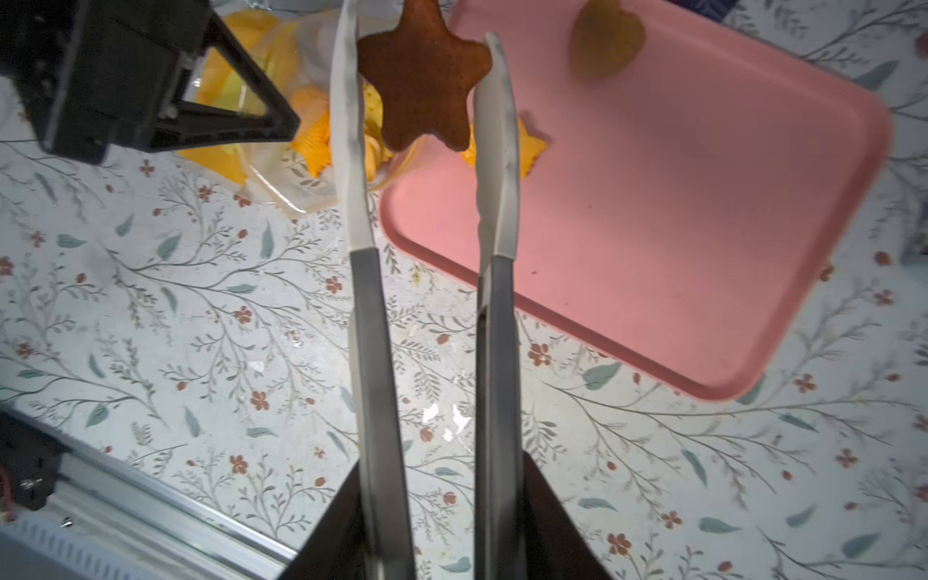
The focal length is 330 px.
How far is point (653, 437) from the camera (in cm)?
25.9
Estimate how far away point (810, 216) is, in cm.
23.1
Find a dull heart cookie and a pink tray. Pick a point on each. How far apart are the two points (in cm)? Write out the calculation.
Dull heart cookie: at (608, 42), depth ≈ 22.7 cm
Pink tray: at (678, 226), depth ≈ 24.1 cm
Gap in the image plane ≈ 13.1 cm
Depth gap = 24.1 - 22.7 = 1.4 cm
Total distance = √(gap in the image plane² + depth gap²) = √(13.1² + 1.4²) = 13.2 cm
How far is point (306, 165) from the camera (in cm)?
26.7
